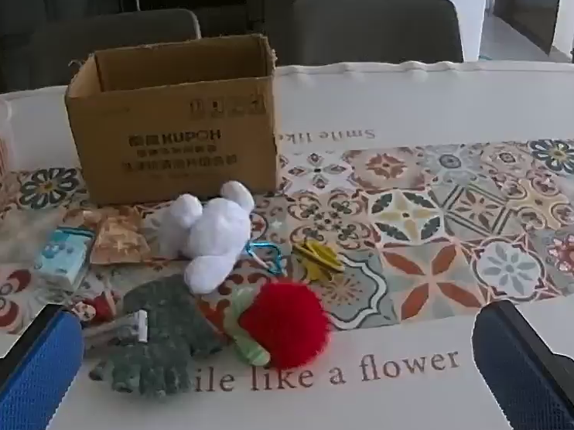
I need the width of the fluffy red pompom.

6.0 cm

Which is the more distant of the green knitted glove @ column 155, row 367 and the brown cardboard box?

the brown cardboard box

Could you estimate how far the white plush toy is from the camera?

45.5 cm

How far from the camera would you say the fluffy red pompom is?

36.9 cm

